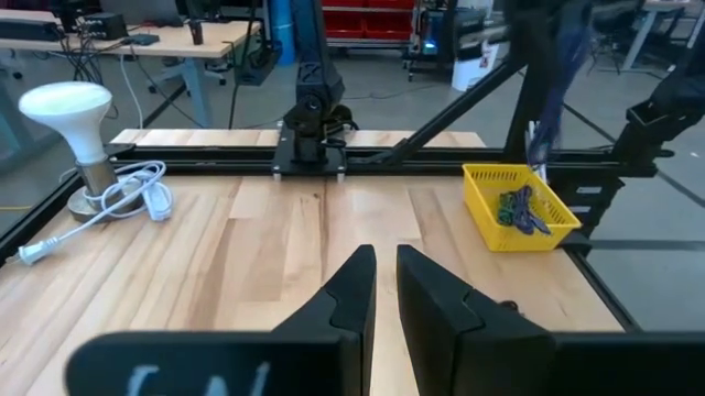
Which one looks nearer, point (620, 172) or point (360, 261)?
point (360, 261)

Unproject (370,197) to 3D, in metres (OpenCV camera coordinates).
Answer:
(0.024, -0.006, 0.576)

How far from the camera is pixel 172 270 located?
43.6cm

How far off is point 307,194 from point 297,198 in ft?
0.061

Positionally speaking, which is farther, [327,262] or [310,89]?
[310,89]

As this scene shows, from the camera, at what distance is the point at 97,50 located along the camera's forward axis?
1.524 meters

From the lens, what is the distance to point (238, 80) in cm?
171.4

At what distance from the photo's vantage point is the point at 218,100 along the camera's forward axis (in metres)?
2.807

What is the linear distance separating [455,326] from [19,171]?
114.07 inches

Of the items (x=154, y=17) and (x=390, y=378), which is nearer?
(x=390, y=378)

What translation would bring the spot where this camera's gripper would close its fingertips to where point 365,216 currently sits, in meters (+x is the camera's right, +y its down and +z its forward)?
(0.004, 0.003, 0.428)

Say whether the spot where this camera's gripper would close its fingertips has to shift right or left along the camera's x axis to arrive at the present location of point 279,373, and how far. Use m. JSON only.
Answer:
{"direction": "left", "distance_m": 0.018}

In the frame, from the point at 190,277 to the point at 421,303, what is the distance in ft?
1.363

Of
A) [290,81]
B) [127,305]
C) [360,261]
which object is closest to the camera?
[360,261]

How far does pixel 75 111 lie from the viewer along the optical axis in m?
0.427

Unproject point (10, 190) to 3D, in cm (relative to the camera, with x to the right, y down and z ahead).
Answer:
(-191.3, -5.7, 195.9)

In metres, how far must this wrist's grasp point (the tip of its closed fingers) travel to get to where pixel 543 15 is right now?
0.363

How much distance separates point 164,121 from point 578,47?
267.5 cm

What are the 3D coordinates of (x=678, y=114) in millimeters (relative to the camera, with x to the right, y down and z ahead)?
(532, -143, 583)

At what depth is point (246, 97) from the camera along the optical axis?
3.062 metres

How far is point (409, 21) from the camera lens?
3.961m

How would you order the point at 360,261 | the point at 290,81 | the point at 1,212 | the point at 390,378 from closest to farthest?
the point at 360,261 < the point at 390,378 < the point at 1,212 < the point at 290,81

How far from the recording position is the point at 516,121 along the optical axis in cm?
59.7

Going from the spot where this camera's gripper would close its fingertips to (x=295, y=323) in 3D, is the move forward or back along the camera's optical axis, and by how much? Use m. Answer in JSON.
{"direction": "back", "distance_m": 0.048}

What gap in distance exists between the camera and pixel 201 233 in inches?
19.35

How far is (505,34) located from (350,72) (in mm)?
3748

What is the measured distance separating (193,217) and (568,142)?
111.70 inches
